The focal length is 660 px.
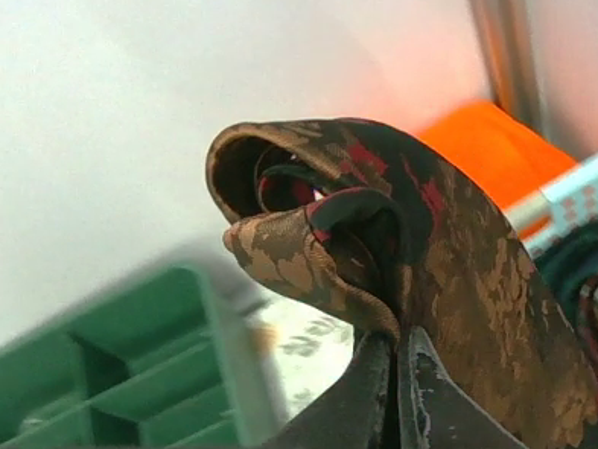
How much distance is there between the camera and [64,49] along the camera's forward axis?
14.46 inches

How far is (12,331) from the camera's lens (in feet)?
1.68

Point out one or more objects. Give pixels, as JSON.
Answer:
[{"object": "brown tie", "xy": [420, 247]}]

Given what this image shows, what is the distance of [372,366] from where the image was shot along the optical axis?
0.375 ft

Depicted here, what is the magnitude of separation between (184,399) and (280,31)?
0.28 metres

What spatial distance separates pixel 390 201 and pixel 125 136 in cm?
31.1

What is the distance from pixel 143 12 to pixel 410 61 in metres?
0.18

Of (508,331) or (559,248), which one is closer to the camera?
(508,331)

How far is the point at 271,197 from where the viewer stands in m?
0.15

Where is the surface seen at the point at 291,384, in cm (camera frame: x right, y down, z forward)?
(-0.4, 12.1, 49.9)

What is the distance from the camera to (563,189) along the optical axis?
15.42 inches

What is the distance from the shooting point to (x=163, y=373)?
47.8 cm

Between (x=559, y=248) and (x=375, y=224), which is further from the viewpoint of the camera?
(x=559, y=248)

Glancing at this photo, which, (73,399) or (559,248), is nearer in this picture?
(559,248)

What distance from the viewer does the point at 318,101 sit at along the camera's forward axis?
45.6 centimetres

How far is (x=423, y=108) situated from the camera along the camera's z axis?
0.50 metres

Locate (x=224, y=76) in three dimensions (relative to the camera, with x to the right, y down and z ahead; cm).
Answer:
(-4.3, -8.9, 41.6)

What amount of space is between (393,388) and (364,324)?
0.093 feet
